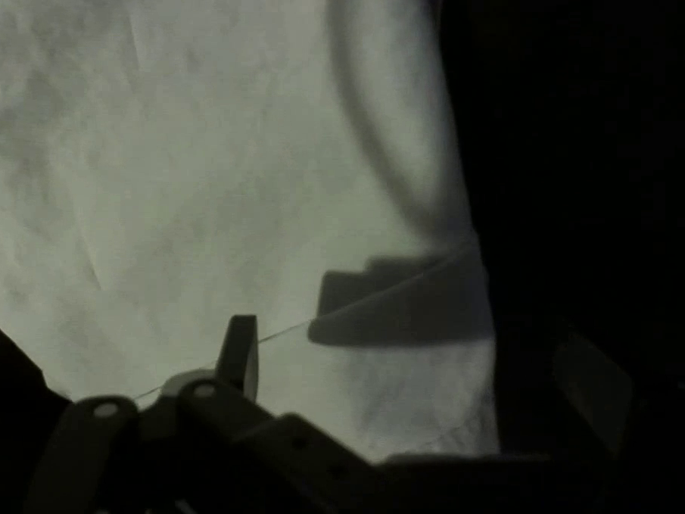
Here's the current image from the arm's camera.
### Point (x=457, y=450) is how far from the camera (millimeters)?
In camera coordinates, point (x=457, y=450) has a depth of 225 millimetres.

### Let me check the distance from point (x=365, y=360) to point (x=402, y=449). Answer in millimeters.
Going straight from point (x=365, y=360) to point (x=402, y=449) covers 43 millimetres.

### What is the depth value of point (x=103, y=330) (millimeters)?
The camera depth at point (x=103, y=330) is 243 millimetres.

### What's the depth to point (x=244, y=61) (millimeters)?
Seen from the camera, point (x=244, y=61) lies at a depth of 177 millimetres.

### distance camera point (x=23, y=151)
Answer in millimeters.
As far as I can tell, point (x=23, y=151) is 202 millimetres from the camera.

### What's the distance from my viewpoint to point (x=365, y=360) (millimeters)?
As far as I can tell, point (x=365, y=360) is 208 millimetres from the camera.

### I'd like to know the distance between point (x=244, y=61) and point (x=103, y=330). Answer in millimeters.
As the crow flies, point (x=244, y=61) to point (x=103, y=330) is 139 millimetres.

